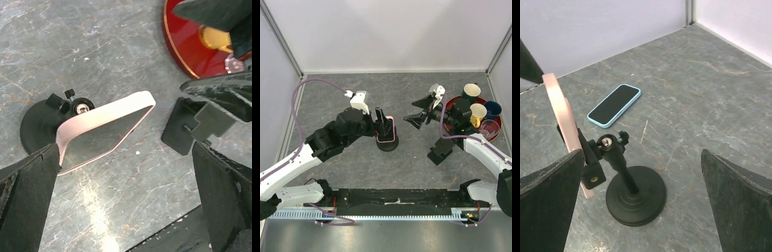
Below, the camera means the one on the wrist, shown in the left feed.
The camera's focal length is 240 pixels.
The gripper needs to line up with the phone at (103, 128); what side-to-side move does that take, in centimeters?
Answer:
left 1.6 cm
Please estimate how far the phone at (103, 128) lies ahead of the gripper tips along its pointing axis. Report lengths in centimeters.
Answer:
2.1 cm
